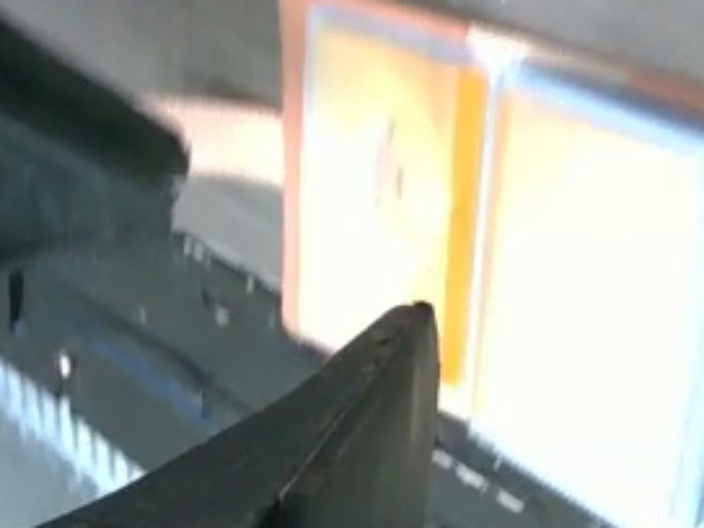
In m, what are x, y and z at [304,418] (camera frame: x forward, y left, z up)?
(0.107, 0.004, -0.014)

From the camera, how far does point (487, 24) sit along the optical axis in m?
0.254

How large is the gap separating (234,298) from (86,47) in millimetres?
92

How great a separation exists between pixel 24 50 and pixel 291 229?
3.59 inches

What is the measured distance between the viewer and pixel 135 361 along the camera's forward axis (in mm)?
408

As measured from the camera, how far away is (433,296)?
11.14 inches

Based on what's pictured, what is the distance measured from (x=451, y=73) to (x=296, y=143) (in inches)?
2.52

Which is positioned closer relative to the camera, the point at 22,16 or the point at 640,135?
the point at 640,135

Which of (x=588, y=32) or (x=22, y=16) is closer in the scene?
(x=588, y=32)

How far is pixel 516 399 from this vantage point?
0.875 ft

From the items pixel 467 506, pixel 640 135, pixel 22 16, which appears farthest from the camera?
pixel 22 16

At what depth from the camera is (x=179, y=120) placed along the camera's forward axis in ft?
1.120

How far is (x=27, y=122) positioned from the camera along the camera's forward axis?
0.237m

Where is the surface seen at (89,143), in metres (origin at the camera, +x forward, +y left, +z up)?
(0.243, 0.051, 0.025)

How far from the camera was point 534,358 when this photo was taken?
258 millimetres

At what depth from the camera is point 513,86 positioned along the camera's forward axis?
0.787ft

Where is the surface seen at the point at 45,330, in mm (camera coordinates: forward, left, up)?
(444, 108, -23)

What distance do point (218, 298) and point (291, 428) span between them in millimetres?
265

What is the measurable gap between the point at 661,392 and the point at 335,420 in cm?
15.0

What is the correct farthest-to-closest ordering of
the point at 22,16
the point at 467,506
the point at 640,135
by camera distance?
the point at 22,16
the point at 467,506
the point at 640,135

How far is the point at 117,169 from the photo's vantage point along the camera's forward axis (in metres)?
0.243

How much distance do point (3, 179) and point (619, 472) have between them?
5.73 inches
